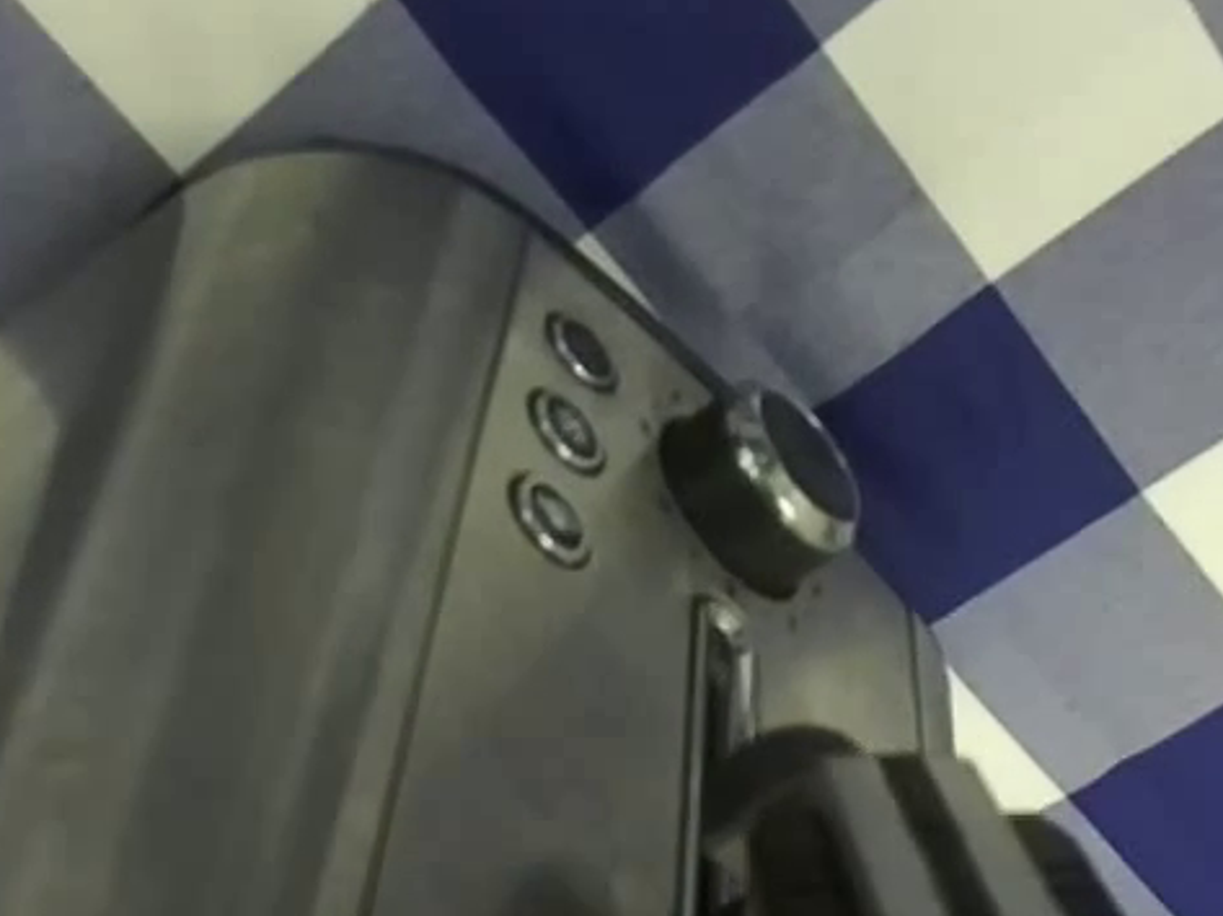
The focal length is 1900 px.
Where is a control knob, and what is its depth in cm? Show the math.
Position in the image: (789, 485)
Endpoints: (709, 404), (819, 570)
Apparent span = sqrt((819 - 709)^2 + (570 - 404)^2) = 199 px
Physical span ≈ 2.5 cm
Depth = focal length * physical span / apparent span = 1900 * 2.5 / 199 = 23.9 cm
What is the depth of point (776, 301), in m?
0.273
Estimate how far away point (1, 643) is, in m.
0.175
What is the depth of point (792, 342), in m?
0.277
